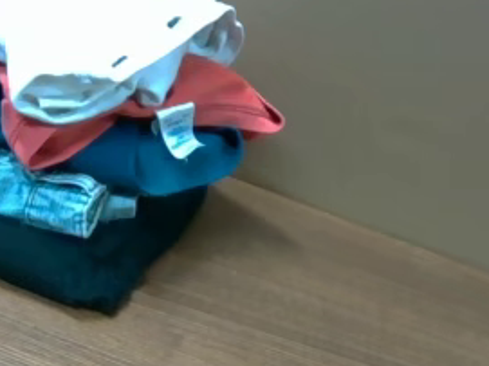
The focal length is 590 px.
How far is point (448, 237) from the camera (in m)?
0.620
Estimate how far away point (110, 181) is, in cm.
38.4
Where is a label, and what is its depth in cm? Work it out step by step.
Location: (175, 118)
Edge pixels: (174, 107), (185, 157)
Size in pixels = sqrt((185 - 174)^2 + (157 - 107)^2) = 51 px
Real size: about 3.5 cm
Distance = focal length * real size / size in pixels = 590 * 3.5 / 51 = 40.5 cm
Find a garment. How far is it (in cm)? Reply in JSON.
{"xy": [78, 271], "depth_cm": 37.2}
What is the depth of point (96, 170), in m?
0.382
